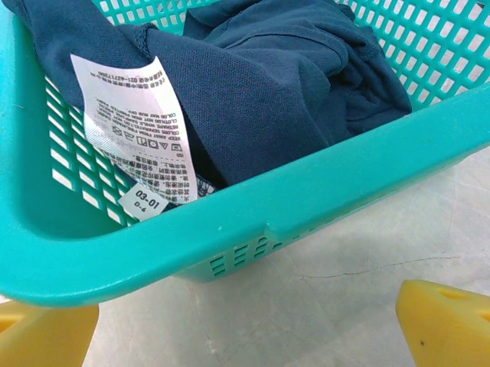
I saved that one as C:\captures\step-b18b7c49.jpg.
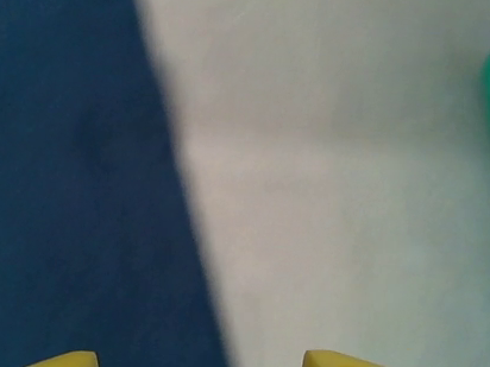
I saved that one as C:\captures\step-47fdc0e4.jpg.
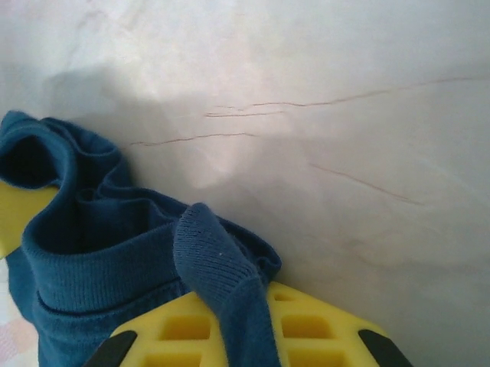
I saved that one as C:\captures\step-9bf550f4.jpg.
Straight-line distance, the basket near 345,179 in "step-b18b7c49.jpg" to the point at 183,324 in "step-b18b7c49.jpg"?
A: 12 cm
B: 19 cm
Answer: A: 12 cm
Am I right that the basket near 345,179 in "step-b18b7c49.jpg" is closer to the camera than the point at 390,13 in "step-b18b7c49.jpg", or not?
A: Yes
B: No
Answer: A: Yes
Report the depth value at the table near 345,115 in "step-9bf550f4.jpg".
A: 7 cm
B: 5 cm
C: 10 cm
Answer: A: 7 cm
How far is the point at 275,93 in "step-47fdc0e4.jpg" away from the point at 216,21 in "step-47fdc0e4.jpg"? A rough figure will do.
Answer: 4 cm
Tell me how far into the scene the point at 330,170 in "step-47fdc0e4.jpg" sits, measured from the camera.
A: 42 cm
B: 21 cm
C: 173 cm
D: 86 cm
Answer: B: 21 cm
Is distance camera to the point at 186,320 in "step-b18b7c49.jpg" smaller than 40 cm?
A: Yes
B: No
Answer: A: Yes
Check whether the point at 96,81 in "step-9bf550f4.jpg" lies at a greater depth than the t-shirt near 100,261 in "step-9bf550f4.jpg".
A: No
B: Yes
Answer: B: Yes
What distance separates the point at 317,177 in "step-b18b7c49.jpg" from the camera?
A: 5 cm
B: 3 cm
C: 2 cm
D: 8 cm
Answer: D: 8 cm
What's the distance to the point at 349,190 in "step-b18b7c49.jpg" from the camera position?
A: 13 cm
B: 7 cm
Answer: B: 7 cm
